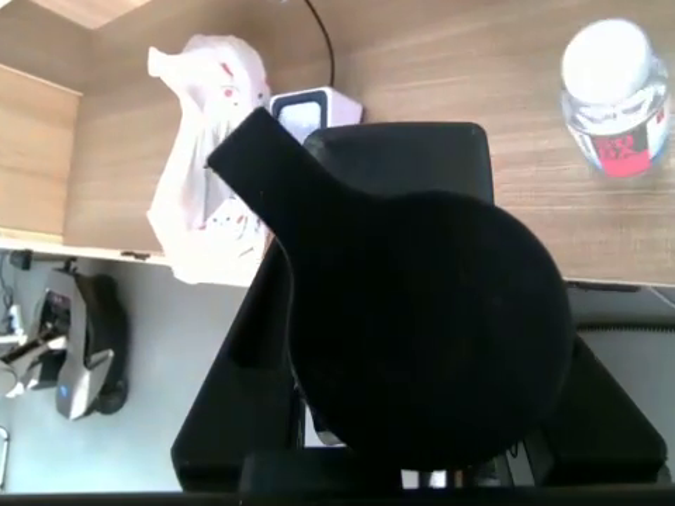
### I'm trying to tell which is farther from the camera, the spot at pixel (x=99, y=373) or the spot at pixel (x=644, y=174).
the spot at pixel (x=99, y=373)

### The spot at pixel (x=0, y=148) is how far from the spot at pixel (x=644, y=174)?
1020 mm

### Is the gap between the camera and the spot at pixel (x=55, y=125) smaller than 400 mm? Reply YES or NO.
NO

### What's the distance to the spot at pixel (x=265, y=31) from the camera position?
665 mm

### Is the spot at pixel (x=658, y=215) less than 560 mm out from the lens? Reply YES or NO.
YES

